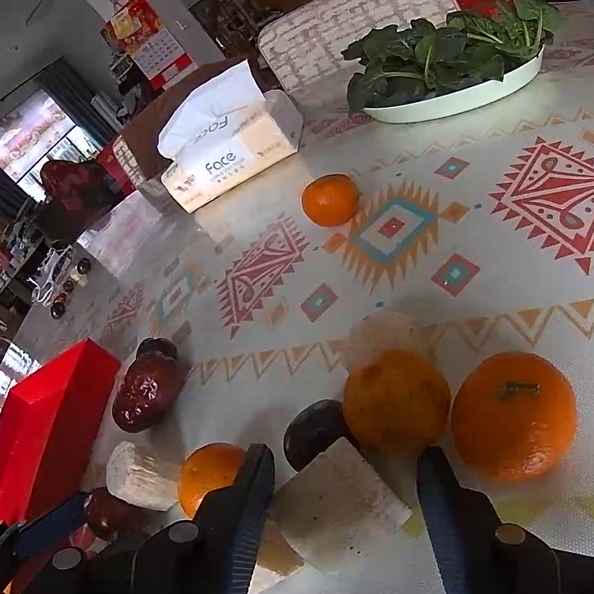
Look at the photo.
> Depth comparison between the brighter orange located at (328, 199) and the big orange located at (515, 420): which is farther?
My answer is the brighter orange.
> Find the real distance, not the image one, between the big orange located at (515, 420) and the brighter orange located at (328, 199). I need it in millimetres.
Straight line: 172 millimetres.
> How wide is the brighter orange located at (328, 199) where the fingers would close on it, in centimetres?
Maybe 3.4 centimetres.
